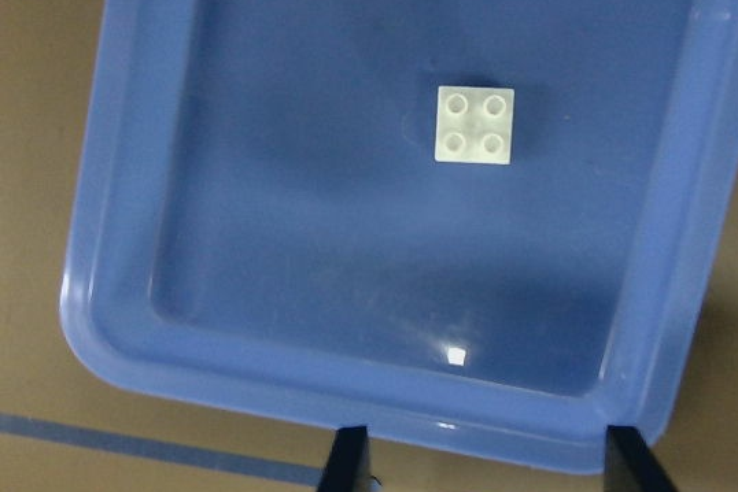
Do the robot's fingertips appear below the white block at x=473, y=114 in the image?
Yes.
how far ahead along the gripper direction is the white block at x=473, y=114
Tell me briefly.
About 4.8 inches along the axis.
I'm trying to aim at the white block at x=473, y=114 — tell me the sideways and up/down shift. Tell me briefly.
Go 0.0 inches left and 3.6 inches up.
